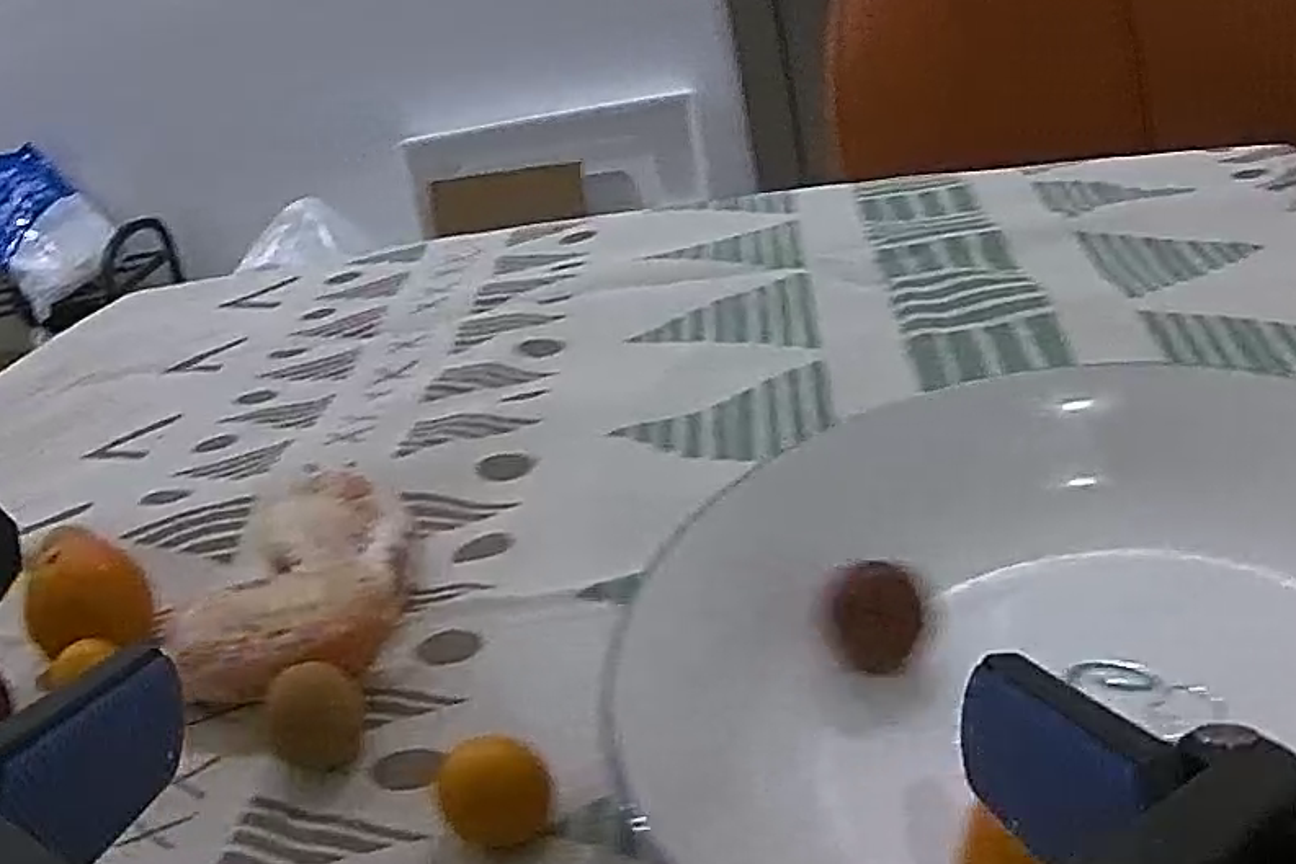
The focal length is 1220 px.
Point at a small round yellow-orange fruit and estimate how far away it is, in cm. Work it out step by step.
Location: (492, 789)
Endpoints: (435, 792), (553, 792)
Size in pixels = 553 - 435 = 118 px
Physical size ≈ 2.4 cm
Distance = focal length * physical size / size in pixels = 1220 * 2.4 / 118 = 24.8 cm
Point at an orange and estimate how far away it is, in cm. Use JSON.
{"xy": [84, 583], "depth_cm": 32.6}
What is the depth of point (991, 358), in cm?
39.4
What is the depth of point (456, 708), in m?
0.289
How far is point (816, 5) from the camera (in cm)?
168.0
